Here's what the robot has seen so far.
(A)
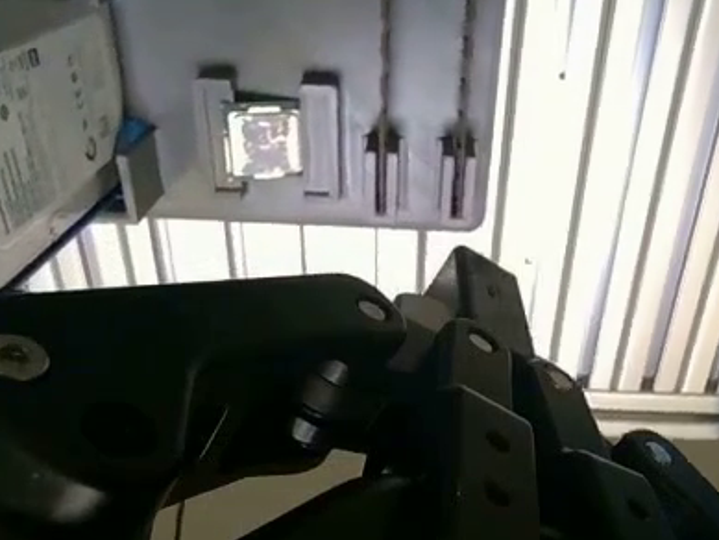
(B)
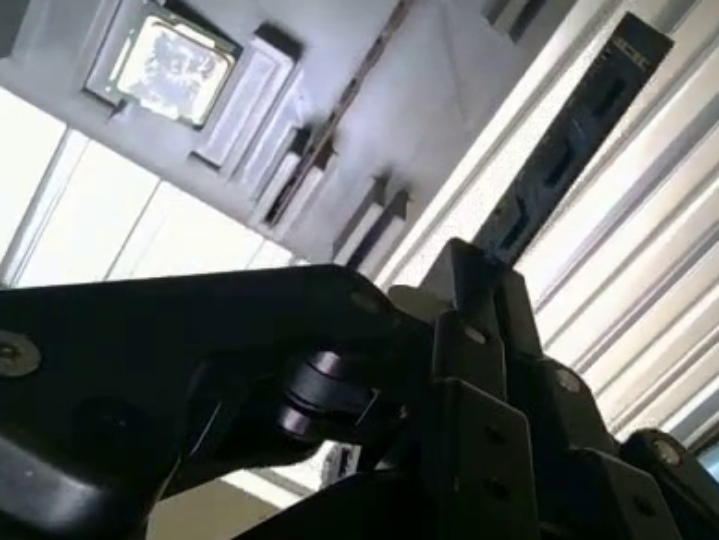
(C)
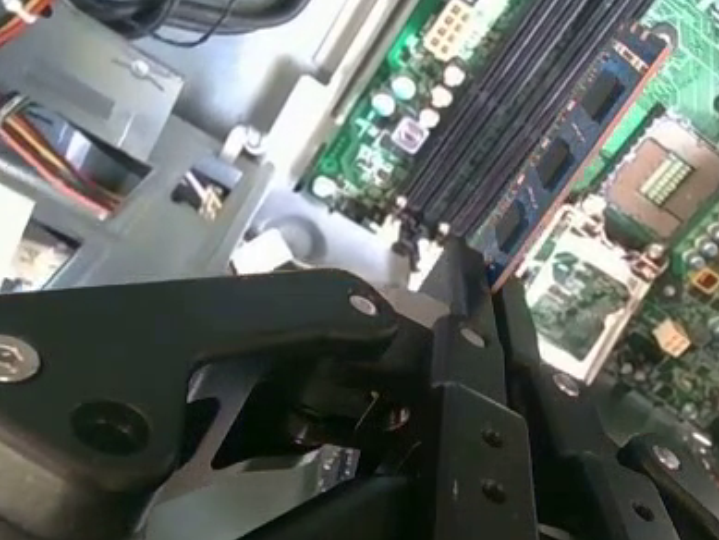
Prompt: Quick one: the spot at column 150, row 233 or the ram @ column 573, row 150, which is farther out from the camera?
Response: spot at column 150, row 233

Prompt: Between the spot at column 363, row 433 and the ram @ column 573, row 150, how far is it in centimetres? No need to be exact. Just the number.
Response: 7

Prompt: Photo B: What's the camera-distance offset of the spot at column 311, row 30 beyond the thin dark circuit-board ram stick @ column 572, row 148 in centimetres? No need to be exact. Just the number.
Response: 14

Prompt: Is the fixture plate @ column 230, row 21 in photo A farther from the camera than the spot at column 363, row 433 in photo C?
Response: yep

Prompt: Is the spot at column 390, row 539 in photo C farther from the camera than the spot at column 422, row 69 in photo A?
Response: nope

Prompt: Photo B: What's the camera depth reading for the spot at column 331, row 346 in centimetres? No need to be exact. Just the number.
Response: 10

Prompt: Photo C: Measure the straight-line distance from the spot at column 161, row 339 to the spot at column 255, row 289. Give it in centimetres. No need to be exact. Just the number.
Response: 2

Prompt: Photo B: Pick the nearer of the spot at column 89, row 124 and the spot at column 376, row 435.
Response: spot at column 376, row 435

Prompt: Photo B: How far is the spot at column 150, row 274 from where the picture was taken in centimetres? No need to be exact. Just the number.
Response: 34

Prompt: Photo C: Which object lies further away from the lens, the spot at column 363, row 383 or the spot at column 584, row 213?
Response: spot at column 584, row 213

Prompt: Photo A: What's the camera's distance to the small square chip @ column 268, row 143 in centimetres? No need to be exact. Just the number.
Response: 35

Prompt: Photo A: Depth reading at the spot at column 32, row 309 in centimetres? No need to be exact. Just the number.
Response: 8

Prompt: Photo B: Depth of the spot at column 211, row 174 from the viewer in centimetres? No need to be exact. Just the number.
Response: 30

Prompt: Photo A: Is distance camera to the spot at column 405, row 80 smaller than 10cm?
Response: nope

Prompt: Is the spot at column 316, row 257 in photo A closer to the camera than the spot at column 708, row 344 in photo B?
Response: nope

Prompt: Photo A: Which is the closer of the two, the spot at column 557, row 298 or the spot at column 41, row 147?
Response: spot at column 41, row 147

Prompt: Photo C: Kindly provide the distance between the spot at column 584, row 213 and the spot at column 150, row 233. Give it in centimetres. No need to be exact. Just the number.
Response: 17

